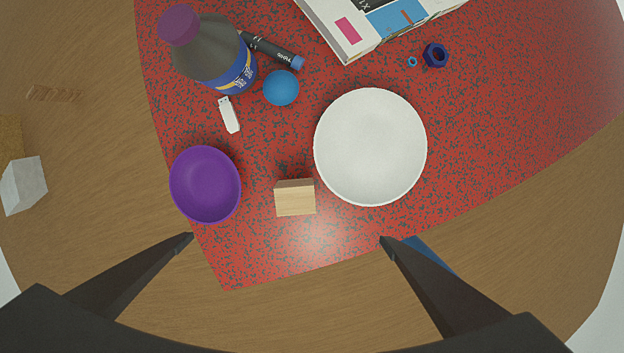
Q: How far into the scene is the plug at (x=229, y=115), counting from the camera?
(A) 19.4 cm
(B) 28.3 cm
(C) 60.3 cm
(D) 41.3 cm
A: (B) 28.3 cm
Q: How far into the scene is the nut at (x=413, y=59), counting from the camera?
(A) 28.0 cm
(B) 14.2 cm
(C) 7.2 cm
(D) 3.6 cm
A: (A) 28.0 cm
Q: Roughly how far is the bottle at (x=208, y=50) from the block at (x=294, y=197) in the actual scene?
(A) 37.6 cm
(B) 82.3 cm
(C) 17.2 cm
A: (C) 17.2 cm
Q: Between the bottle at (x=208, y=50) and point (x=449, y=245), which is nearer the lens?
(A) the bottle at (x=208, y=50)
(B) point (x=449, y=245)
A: (A) the bottle at (x=208, y=50)
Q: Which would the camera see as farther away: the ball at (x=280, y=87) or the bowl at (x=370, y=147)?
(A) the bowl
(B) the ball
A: (A) the bowl
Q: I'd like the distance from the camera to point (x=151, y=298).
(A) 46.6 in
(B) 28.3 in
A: (A) 46.6 in
